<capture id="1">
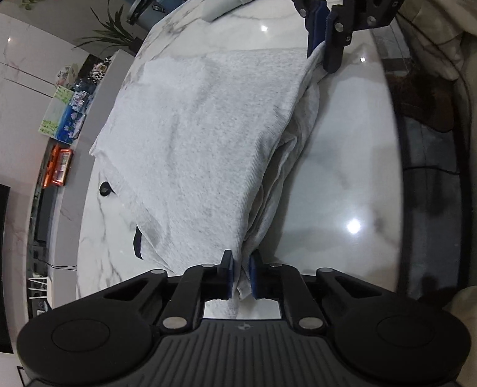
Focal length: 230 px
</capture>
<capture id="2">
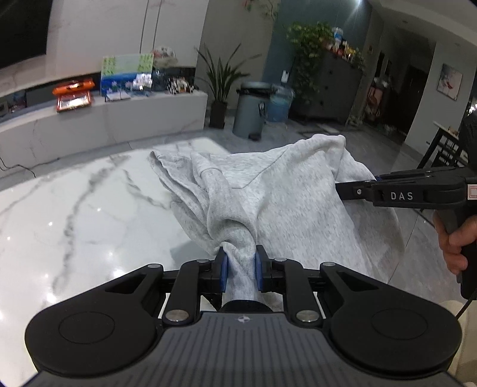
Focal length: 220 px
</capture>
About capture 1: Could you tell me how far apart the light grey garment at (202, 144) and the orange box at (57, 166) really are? 139.3 centimetres
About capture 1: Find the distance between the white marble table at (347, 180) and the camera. 13.1 centimetres
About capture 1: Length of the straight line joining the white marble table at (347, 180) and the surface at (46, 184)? 154.1 centimetres
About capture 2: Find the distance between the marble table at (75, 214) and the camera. 27.6 centimetres
